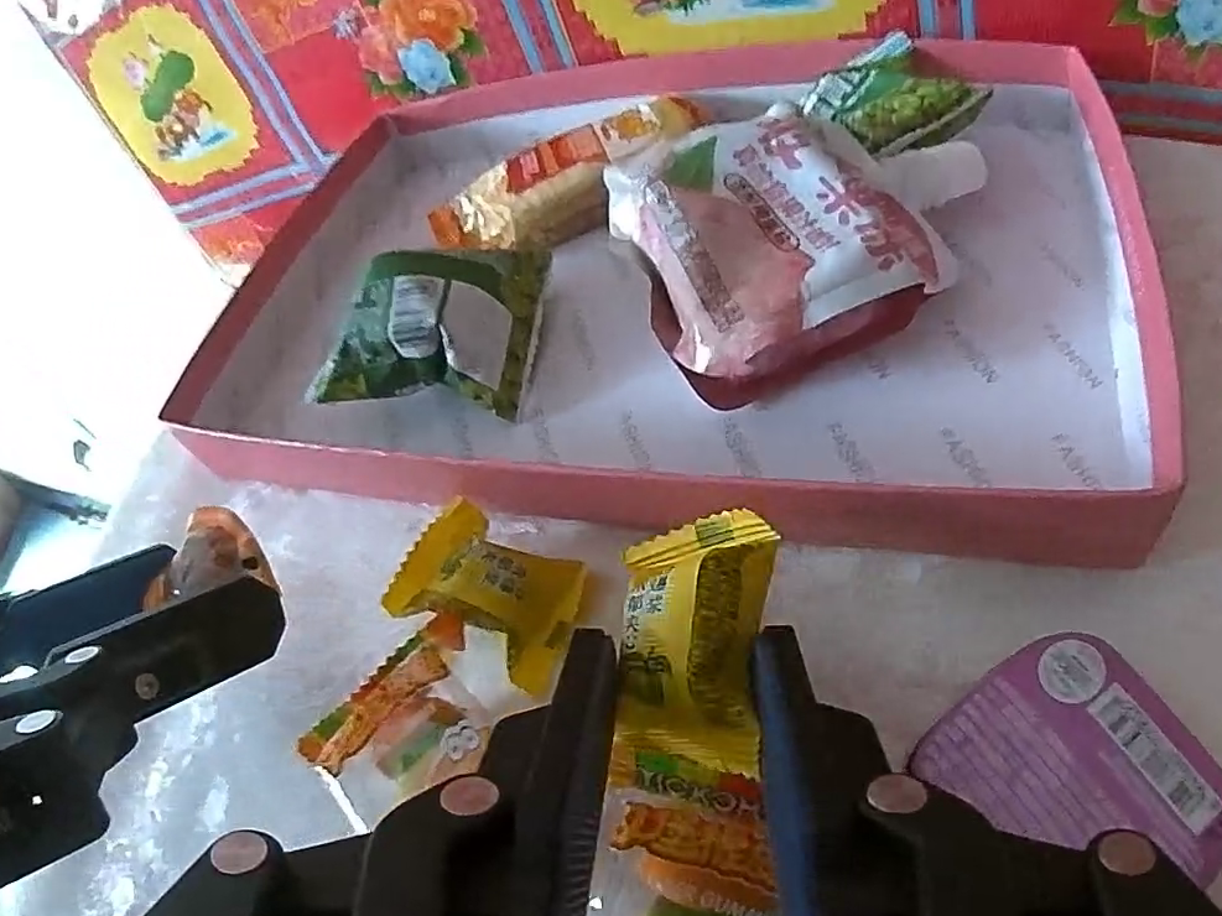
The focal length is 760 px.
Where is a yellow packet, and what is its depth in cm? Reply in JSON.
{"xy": [696, 598], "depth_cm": 11.8}
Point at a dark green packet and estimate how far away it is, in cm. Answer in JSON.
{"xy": [455, 318], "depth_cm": 19.0}
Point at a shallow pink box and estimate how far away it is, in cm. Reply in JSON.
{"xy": [1019, 425], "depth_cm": 16.4}
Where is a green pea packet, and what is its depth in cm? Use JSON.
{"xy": [882, 100], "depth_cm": 20.2}
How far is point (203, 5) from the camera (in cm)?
24.7
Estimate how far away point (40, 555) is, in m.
1.132
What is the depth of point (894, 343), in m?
0.186
